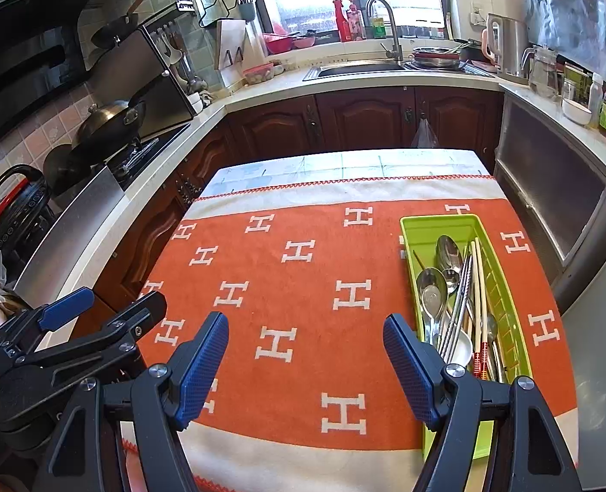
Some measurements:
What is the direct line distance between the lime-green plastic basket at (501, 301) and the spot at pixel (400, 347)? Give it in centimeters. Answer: 23.5 centimeters
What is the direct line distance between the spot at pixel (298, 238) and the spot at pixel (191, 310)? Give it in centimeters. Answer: 20.2 centimeters
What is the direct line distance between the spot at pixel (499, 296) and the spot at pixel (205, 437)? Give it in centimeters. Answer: 37.9 centimeters
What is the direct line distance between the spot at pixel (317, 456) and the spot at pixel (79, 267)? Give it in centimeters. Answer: 49.8 centimeters
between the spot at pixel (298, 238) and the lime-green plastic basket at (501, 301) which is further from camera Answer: The spot at pixel (298, 238) is the farther one.
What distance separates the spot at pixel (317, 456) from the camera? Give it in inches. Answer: Its depth is about 7.8 inches.
